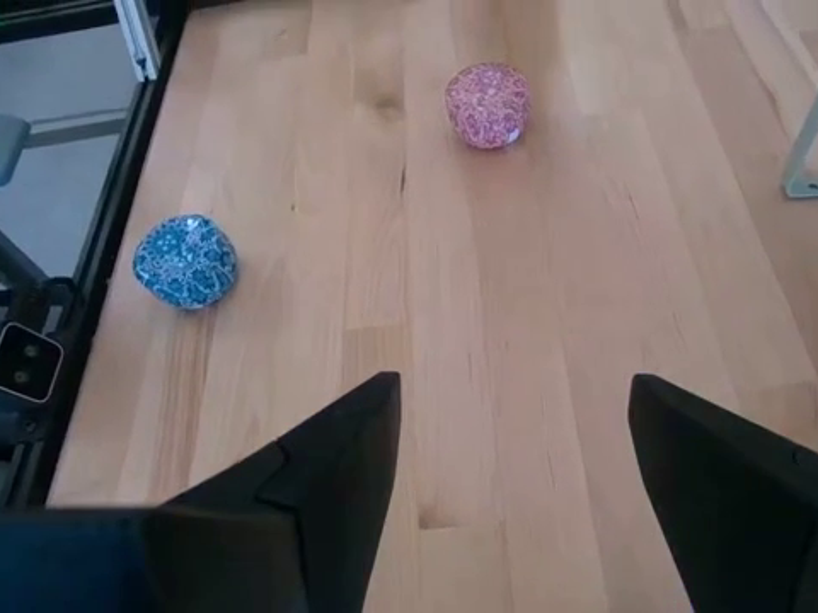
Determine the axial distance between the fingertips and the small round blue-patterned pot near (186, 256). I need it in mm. Roughly 259 millimetres.
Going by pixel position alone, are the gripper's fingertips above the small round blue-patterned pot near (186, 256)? No.
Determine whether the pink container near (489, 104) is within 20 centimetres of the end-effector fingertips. no
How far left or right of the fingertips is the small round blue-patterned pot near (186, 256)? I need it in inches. Looks like 7.9 inches to the left.
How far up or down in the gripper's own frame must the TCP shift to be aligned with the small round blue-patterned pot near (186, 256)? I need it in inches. Go 1.7 inches down.
